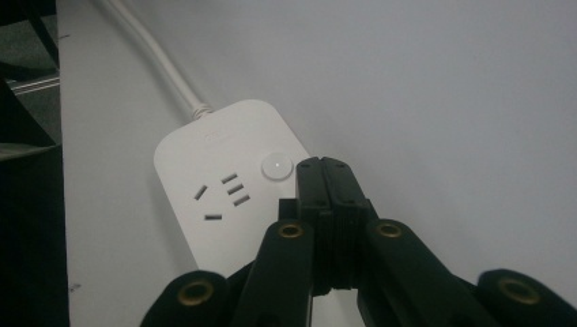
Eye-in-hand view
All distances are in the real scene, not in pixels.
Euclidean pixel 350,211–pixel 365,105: 143 mm
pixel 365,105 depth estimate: 199 mm
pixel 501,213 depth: 164 mm
